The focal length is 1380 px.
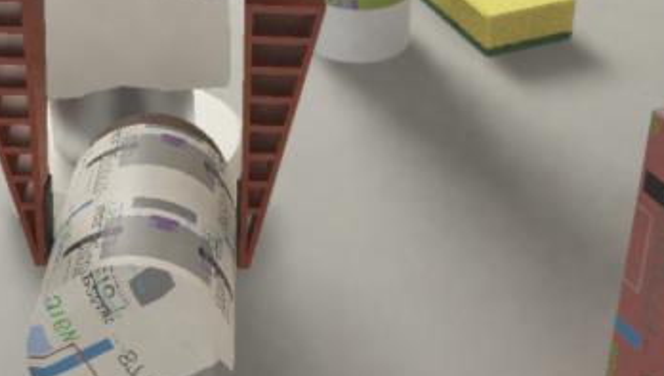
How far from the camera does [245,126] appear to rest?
0.450m

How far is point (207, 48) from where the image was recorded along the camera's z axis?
0.721 m

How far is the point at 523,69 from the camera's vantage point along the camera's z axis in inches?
37.22

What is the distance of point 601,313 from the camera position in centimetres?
72.8

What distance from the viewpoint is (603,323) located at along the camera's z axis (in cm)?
72.2

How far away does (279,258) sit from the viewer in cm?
76.5

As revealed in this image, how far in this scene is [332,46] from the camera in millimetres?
946

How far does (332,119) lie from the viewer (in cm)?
88.7

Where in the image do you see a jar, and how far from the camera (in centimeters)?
(140, 283), 40.9 centimeters
